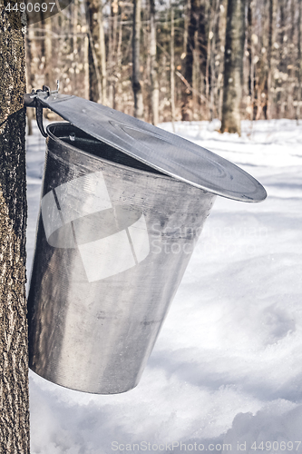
Camera-to-metal hook range in mm?
=> 621 mm
How long is the metal bucket, as best you can tell in mm?
=> 275 mm
Depth to the metal bucket, please. Give it in mm.
=> 617 mm
How long is the bucket lid in mm?
=> 266 mm
Please tell me the depth of the bucket lid as seen from the camera. Give it in mm.
=> 612 mm
